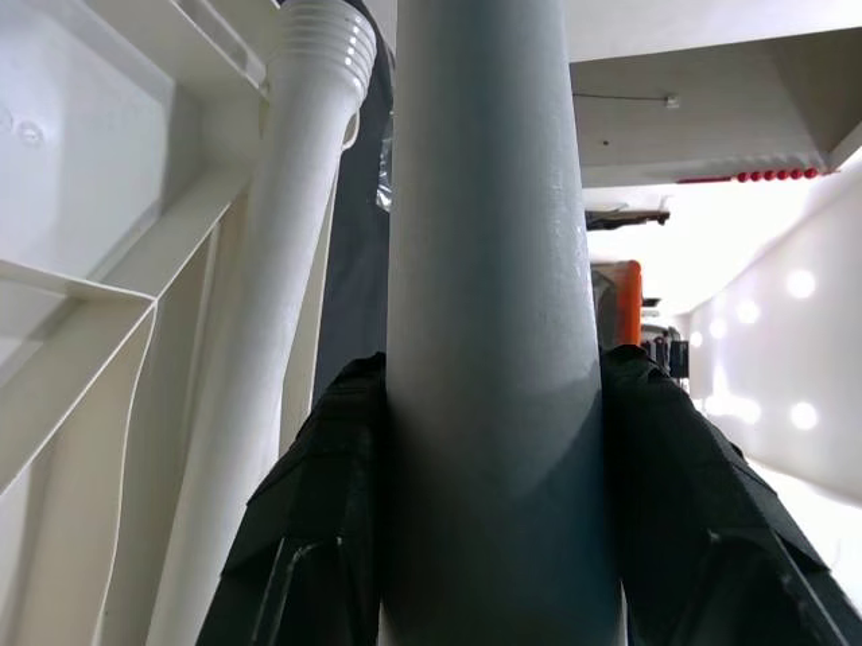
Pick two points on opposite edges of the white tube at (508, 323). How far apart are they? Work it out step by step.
Actual size ≈ 3.1 cm
Edges: (388, 323), (593, 323)
Apparent size = 593 - 388 = 205 px
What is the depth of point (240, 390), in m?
0.207
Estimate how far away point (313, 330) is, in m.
0.297
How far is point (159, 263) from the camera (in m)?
0.216
